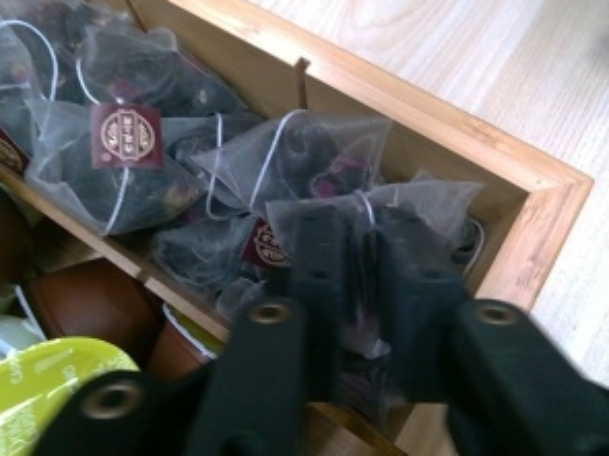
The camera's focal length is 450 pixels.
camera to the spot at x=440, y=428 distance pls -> 0.086 m
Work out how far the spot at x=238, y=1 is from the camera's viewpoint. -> 0.129 m
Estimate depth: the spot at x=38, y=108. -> 0.134 m
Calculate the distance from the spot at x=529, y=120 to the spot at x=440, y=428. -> 0.152 m
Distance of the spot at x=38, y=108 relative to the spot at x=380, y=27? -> 0.151 m
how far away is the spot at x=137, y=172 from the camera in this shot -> 0.134 m
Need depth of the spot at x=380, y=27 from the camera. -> 0.210 m
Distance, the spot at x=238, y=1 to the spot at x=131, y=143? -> 0.052 m
